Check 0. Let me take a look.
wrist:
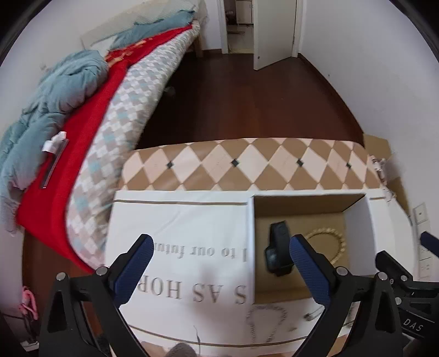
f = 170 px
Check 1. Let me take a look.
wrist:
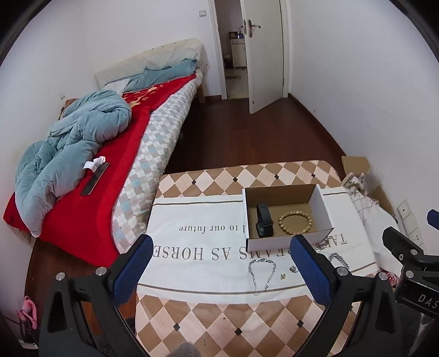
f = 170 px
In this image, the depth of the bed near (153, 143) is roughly 65.3 centimetres.
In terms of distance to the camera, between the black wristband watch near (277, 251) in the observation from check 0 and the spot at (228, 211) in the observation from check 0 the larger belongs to the spot at (228, 211) in the observation from check 0.
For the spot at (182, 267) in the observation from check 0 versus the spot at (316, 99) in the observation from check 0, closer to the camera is the spot at (182, 267) in the observation from check 0.
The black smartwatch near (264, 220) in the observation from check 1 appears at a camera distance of 33.3 centimetres.
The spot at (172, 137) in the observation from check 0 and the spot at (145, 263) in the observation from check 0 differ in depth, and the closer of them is the spot at (145, 263) in the observation from check 0.
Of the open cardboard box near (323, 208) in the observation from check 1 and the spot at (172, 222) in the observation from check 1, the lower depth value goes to the open cardboard box near (323, 208) in the observation from check 1.
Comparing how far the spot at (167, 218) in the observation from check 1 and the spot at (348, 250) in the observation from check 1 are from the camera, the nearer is the spot at (348, 250) in the observation from check 1.
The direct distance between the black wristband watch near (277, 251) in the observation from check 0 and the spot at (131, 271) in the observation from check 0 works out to 16.0 centimetres.
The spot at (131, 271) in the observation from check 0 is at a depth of 7.3 centimetres.
